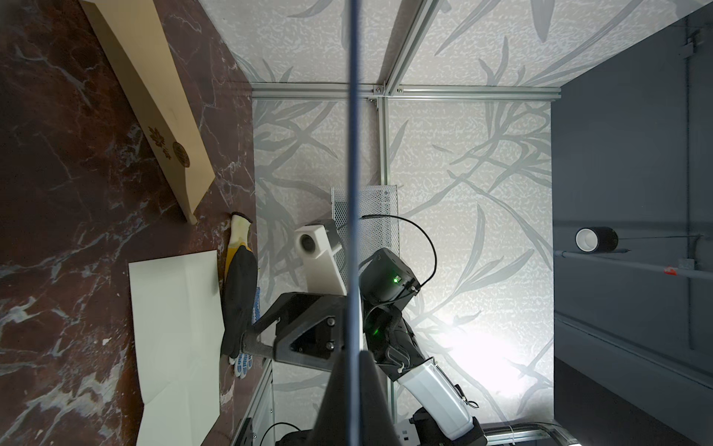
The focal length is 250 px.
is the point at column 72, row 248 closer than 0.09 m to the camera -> no
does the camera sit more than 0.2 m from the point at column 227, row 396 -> yes
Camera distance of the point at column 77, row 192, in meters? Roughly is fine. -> The point at column 77, row 192 has a depth from the camera of 0.19 m.
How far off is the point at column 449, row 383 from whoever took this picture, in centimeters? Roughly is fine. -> From where the picture was taken, the point at column 449, row 383 is about 42 cm away.
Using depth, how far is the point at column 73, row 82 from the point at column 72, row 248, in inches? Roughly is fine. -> The vector from the point at column 73, row 82 to the point at column 72, row 248 has a length of 5 in.
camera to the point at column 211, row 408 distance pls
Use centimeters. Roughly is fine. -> The depth of the point at column 211, row 408 is 39 cm.
